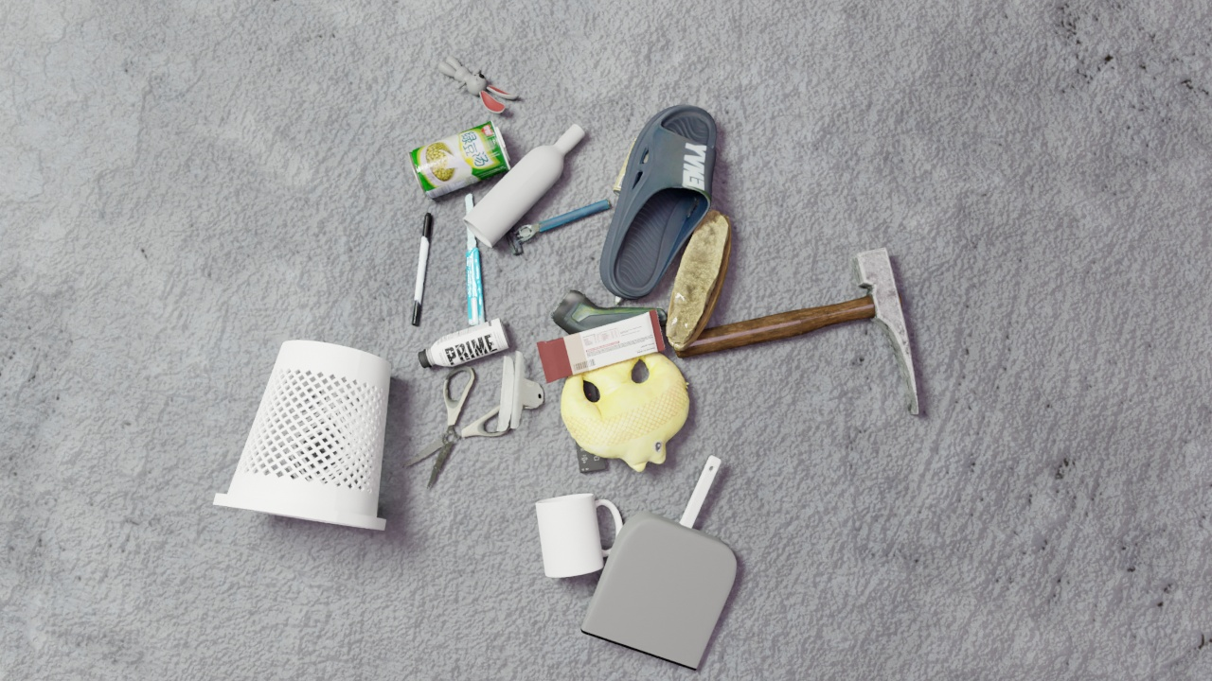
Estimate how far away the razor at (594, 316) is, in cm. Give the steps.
Edges: (552, 319), (664, 310)
Actual size across the view ≈ 14.4 cm
Size in the image = √((664 − 552)² + (319 − 310)²) = 112 px
Focal length ≈ 870 px
Distance = focal length × actual size ÷ size in the image = 870 × 14.4 ÷ 112 = 111.9 cm
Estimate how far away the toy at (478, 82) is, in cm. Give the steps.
Edges: (439, 63), (506, 108)
Actual size across the view ≈ 10.8 cm
Size in the image = √((506 − 439)² + (108 − 63)²) = 81 px
Distance = focal length × actual size ÷ size in the image = 870 × 10.8 ÷ 81 = 116.0 cm
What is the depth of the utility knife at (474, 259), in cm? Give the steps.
Edges: (467, 194), (476, 325)
Actual size across the view ≈ 17.3 cm
Size in the image = √((476 − 467)² + (325 − 194)²) = 131 px
Distance = focal length × actual size ÷ size in the image = 870 × 17.3 ÷ 131 = 114.9 cm
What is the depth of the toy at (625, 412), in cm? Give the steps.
Edges: (560, 412), (689, 412)
Actual size across the view ≈ 16.3 cm
Size in the image = 689 − 560 = 129 px
Distance = focal length × actual size ÷ size in the image = 870 × 16.3 ÷ 129 = 109.9 cm
